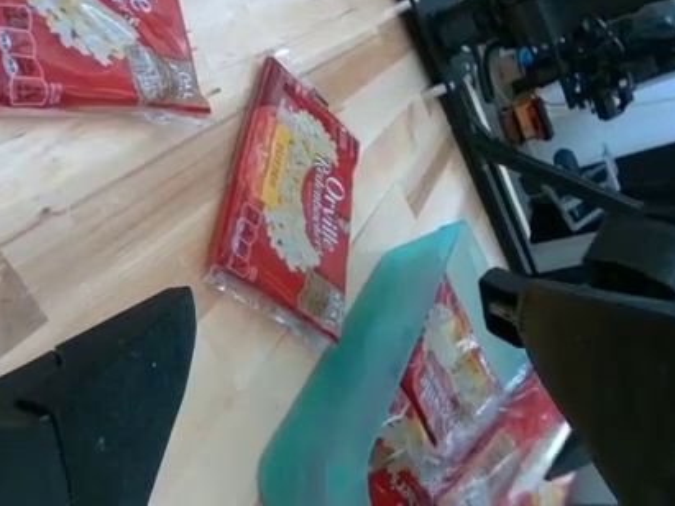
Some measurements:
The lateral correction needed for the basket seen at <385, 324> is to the right.
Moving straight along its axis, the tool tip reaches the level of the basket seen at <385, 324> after 0.201m.
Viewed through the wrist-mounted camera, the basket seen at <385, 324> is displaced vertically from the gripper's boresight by 0.127m down.
